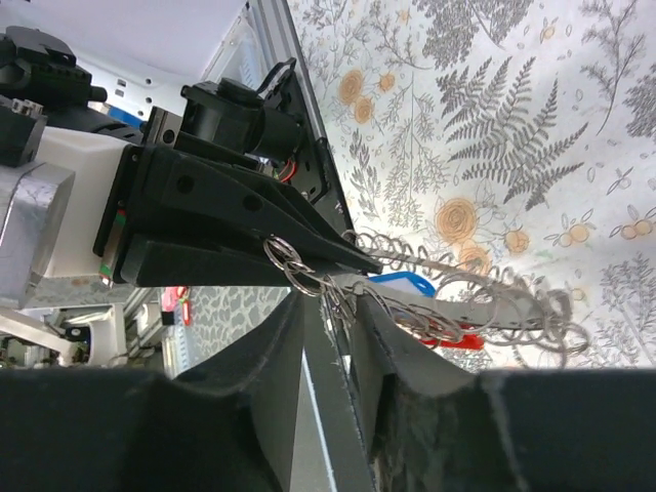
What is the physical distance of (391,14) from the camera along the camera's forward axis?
1.393 feet

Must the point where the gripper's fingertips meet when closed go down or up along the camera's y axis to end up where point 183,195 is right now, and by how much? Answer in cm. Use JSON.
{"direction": "up", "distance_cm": 4.1}

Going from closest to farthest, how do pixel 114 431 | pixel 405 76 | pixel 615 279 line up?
1. pixel 114 431
2. pixel 615 279
3. pixel 405 76

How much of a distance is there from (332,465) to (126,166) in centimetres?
40.0

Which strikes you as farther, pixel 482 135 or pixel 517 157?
pixel 482 135

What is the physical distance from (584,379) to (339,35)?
529mm

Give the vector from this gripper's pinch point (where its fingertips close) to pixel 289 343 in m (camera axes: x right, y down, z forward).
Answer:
(-0.010, 0.005, -0.046)

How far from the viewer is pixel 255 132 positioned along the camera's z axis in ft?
1.54

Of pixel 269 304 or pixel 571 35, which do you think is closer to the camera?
pixel 571 35

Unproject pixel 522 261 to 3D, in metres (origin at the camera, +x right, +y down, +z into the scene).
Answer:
(0.147, 0.009, 0.308)

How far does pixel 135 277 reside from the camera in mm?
162

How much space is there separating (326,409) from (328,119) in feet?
1.12

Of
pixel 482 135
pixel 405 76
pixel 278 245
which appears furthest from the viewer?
pixel 405 76

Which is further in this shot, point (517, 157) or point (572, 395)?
point (517, 157)

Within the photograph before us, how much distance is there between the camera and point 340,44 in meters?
0.48

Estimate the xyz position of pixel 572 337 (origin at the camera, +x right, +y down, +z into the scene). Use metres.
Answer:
(0.169, 0.061, 0.279)

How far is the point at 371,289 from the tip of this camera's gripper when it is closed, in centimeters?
3.3

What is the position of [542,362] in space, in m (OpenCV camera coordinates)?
(0.155, 0.082, 0.293)

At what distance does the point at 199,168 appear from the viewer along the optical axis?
0.531 feet

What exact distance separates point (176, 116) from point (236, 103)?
0.27 metres

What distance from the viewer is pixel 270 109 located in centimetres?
47.3

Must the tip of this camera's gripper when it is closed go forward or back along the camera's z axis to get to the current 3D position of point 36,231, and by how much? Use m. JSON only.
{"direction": "back", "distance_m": 0.035}

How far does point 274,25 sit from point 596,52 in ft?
1.52

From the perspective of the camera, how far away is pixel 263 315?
56.4cm

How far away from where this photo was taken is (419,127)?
38.8cm

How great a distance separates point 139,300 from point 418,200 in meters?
0.77

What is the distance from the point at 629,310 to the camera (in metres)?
0.26
